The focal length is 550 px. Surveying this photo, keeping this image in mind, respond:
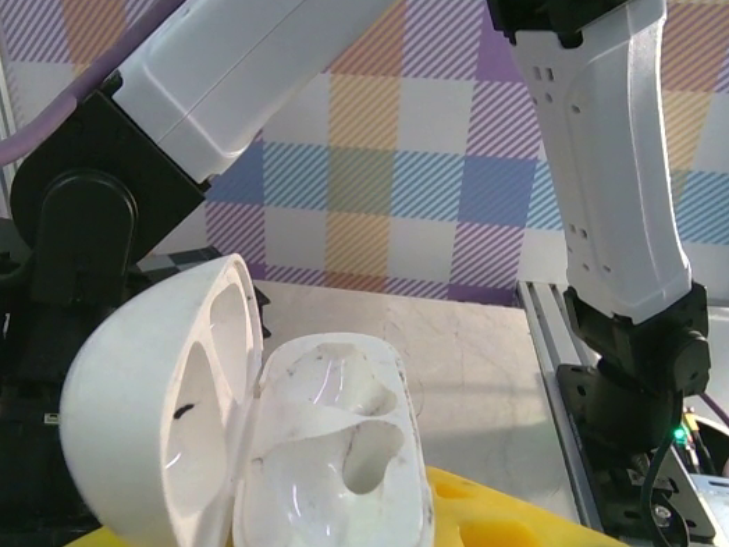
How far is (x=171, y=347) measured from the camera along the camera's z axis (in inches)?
2.56

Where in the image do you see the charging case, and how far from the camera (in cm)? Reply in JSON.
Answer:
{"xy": [335, 514], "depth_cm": 6.1}

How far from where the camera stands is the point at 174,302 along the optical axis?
0.073m

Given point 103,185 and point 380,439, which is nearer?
point 380,439

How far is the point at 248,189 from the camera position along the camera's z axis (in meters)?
0.752

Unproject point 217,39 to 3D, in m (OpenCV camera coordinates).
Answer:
(-0.056, -0.090, 0.209)

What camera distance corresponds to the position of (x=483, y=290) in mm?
761

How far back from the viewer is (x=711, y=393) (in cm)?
53.3

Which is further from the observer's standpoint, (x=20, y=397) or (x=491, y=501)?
(x=20, y=397)

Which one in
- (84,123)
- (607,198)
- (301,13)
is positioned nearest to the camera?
(84,123)

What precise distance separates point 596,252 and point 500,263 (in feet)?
1.303

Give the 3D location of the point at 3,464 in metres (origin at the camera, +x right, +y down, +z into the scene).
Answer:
(-0.151, 0.080, 0.216)

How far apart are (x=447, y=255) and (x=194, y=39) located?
57.6 cm

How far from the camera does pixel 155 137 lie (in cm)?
20.8

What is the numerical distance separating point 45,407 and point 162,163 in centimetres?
11.6

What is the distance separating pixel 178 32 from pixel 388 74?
0.502 m

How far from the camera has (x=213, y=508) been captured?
0.220ft

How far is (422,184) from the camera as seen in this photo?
71.8 cm
